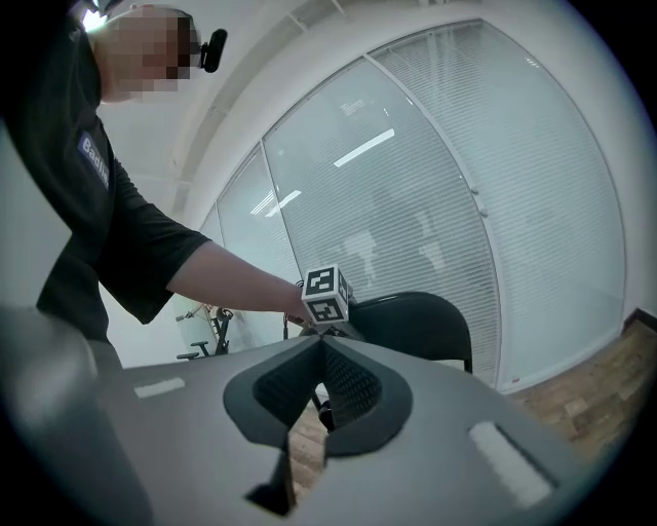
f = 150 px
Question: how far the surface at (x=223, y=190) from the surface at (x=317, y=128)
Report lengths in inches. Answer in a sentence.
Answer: The surface at (x=223, y=190) and the surface at (x=317, y=128) are 56.7 inches apart.

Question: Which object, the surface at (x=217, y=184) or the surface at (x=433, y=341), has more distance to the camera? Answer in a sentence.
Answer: Between the surface at (x=217, y=184) and the surface at (x=433, y=341), the object deeper in the scene is the surface at (x=217, y=184).

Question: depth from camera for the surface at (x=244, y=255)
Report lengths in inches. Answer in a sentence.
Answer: The estimated depth of the surface at (x=244, y=255) from the camera is 60.1 inches.

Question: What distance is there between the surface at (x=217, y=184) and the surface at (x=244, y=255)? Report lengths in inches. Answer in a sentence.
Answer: The surface at (x=217, y=184) and the surface at (x=244, y=255) sit about 43.8 inches from each other.

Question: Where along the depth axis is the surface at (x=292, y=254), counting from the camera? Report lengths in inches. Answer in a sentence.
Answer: The surface at (x=292, y=254) lies at roughly 45.5 inches from the camera.

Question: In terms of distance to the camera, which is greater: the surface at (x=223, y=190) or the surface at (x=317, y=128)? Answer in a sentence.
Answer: Measured from the camera, the farther of the surface at (x=223, y=190) and the surface at (x=317, y=128) is the surface at (x=223, y=190).

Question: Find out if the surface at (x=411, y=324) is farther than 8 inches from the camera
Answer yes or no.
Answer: yes

